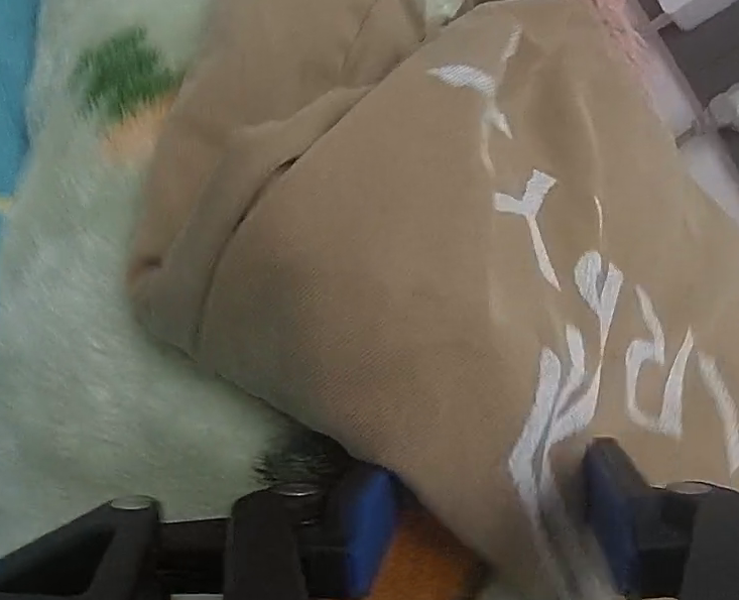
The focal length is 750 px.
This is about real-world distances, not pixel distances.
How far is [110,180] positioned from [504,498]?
0.452ft

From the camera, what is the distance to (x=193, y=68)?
0.206m

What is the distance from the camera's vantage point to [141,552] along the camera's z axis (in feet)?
0.287

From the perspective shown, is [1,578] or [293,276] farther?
[293,276]

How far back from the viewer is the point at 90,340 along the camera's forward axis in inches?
7.24

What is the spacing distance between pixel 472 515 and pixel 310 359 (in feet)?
0.133

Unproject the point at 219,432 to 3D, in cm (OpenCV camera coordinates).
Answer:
(-3.6, 3.1, 17.2)

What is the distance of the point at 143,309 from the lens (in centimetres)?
17.7

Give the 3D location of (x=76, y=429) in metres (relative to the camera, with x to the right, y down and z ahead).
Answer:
(-0.075, 0.032, 0.179)

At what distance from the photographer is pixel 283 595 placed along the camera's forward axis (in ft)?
0.258

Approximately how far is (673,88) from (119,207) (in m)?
0.398

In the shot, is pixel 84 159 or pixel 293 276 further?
pixel 84 159

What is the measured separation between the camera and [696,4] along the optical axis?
44.5 cm

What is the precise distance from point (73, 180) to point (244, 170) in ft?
0.261

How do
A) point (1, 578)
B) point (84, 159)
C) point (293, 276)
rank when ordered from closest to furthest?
point (1, 578)
point (293, 276)
point (84, 159)

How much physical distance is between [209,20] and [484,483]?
17.4 cm

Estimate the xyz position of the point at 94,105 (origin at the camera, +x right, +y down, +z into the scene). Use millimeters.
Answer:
(-86, -58, 214)

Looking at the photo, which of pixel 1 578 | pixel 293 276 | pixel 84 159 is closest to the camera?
pixel 1 578

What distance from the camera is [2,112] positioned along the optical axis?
12.64 inches

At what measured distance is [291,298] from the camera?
141 millimetres

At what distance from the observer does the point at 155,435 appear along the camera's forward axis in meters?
0.175
